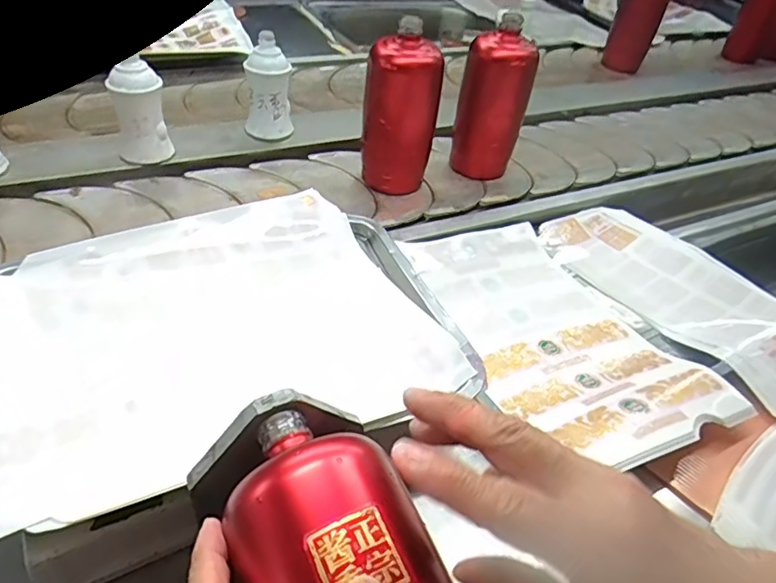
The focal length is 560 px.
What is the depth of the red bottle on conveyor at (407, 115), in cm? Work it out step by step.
Edge pixels: (410, 14), (390, 195)
Physical span ≈ 21.0 cm
Apparent span = √((410 − 390)² + (195 − 14)²) = 182 px
Distance from the camera = focal length × physical span ÷ apparent span = 560 × 21.0 ÷ 182 = 64.6 cm
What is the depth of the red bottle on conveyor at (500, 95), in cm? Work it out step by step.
Edge pixels: (515, 11), (472, 179)
Physical span ≈ 21.9 cm
Apparent span = √((515 − 472)² + (179 − 11)²) = 173 px
Distance from the camera = focal length × physical span ÷ apparent span = 560 × 21.9 ÷ 173 = 70.9 cm
